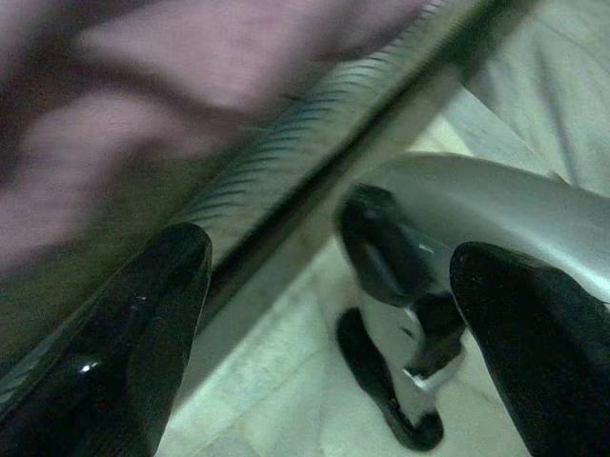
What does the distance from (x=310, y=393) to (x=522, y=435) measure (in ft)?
1.701

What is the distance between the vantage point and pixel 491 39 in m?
0.812

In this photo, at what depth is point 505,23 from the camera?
2.753 ft

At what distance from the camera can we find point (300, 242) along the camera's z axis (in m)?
0.611

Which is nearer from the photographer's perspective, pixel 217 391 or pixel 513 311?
pixel 513 311

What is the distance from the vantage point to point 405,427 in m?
0.493

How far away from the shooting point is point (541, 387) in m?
0.067

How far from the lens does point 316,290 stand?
23.37 inches

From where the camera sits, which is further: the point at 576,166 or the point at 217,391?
the point at 576,166

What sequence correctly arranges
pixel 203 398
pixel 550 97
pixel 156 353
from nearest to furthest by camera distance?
pixel 156 353, pixel 203 398, pixel 550 97

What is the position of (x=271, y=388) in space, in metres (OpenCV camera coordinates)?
(-0.053, 0.230, 0.545)

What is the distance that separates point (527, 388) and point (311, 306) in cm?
52.4

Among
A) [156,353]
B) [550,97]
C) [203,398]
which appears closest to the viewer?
[156,353]

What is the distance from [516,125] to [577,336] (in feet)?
2.635

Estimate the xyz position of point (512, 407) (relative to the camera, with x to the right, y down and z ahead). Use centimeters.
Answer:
(4.1, 3.6, 7.7)

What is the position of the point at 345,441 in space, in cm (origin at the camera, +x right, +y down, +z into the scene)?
(5.2, 30.3, 54.4)

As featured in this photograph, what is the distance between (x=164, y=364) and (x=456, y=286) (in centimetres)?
7.3

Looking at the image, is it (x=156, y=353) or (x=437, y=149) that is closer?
(x=156, y=353)

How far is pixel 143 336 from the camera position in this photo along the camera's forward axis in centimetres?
6.1

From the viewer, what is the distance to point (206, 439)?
516mm

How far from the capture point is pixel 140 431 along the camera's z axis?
0.212ft

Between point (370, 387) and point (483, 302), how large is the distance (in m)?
0.478
